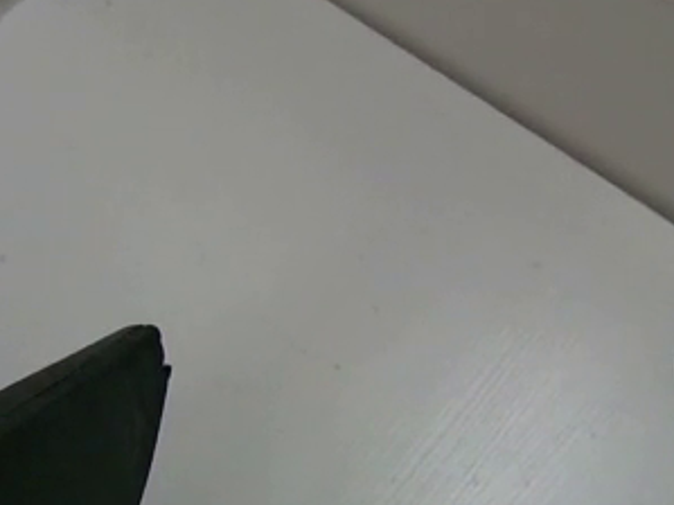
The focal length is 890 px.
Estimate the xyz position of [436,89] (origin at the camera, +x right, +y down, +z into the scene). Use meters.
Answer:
(0.062, -0.101, 0.544)

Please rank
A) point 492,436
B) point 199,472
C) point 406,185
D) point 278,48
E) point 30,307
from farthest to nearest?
point 278,48 > point 30,307 > point 406,185 > point 199,472 > point 492,436

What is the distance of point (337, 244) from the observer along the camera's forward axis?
0.516 m

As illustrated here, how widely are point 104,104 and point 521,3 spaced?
30.1 cm

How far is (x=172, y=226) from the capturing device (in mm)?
551

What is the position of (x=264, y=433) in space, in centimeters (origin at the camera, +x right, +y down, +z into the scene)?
(-3.7, 9.5, 47.9)

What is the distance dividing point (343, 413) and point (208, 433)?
7.4cm

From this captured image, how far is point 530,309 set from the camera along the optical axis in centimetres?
46.8

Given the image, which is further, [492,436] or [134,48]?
[134,48]

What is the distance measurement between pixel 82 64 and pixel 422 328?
31.4 cm

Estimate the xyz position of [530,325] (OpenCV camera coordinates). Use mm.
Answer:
(103, 39, 464)

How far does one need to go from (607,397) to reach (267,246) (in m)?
0.211

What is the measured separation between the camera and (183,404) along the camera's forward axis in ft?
1.638

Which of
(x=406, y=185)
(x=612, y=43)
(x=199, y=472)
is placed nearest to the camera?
(x=612, y=43)

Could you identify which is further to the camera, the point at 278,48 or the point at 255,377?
the point at 278,48

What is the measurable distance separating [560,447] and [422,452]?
0.227 feet

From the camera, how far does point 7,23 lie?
66.7 centimetres

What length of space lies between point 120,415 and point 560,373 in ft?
1.145

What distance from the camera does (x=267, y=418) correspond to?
48.3cm

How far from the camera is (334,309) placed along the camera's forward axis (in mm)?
499

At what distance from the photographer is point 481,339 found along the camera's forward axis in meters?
0.469

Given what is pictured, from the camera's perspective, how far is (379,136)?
540mm

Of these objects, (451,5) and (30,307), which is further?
(30,307)
